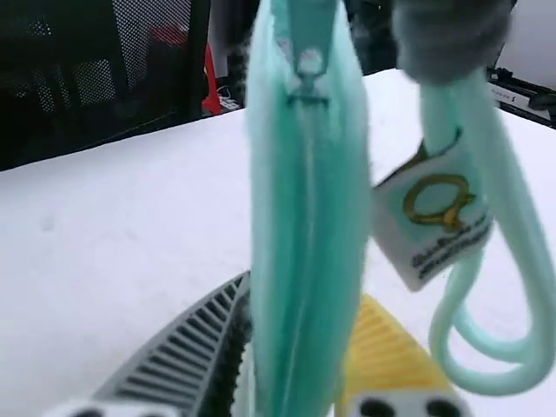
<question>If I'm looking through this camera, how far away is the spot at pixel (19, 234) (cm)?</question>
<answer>34.9 cm.</answer>
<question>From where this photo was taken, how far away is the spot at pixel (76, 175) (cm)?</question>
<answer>41.6 cm.</answer>
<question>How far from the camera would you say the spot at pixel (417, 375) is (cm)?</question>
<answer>8.9 cm.</answer>
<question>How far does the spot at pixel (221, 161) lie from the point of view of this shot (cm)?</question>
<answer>45.0 cm.</answer>
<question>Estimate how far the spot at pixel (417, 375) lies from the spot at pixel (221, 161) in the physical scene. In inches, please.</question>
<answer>15.1 in.</answer>
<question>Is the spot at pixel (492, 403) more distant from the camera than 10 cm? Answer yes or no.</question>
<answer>Yes.</answer>
